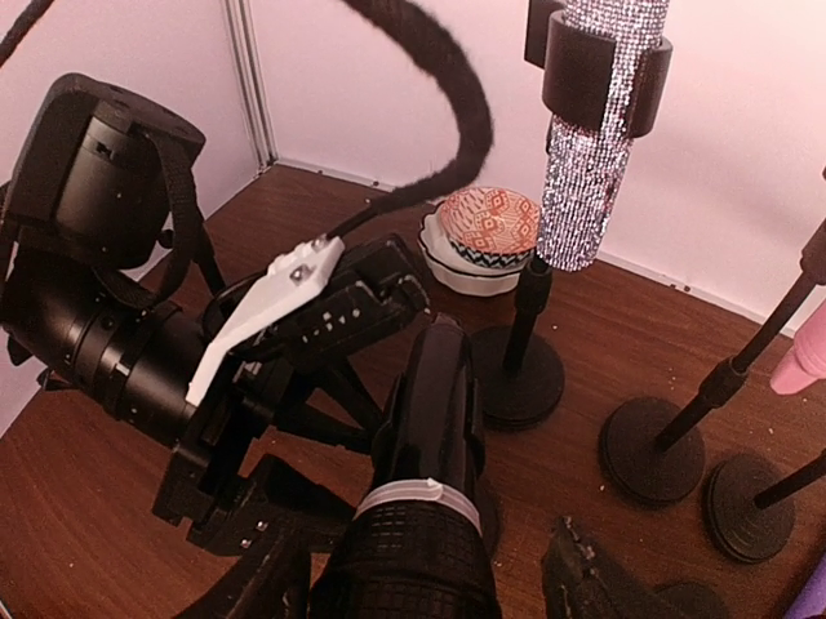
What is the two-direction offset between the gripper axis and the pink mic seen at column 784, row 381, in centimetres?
19.9 to the right, 2.3 down
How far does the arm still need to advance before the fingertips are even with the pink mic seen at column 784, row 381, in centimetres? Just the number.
8.7
